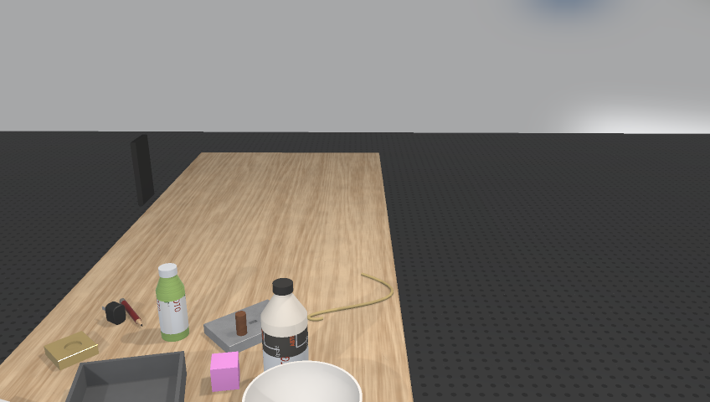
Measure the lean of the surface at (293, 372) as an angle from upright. 26 deg.
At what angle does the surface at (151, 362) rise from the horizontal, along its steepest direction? 90 deg.
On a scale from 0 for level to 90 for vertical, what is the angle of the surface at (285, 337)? 90 deg.
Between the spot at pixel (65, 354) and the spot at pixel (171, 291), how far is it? 0.190 m.
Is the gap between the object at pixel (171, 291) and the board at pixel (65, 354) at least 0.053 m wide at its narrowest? Yep.
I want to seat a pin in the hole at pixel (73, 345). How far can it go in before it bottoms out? 0.005 m.
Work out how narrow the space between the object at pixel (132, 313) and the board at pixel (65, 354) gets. 0.085 m.
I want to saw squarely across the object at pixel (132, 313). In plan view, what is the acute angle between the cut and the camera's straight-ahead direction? 52 deg.
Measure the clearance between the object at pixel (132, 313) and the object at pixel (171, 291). 0.041 m.
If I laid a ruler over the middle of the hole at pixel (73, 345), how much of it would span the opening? 0.027 m.
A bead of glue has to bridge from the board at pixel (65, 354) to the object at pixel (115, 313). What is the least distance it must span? 0.055 m.
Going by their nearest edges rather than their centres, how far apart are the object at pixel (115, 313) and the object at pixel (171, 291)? 0.087 m.
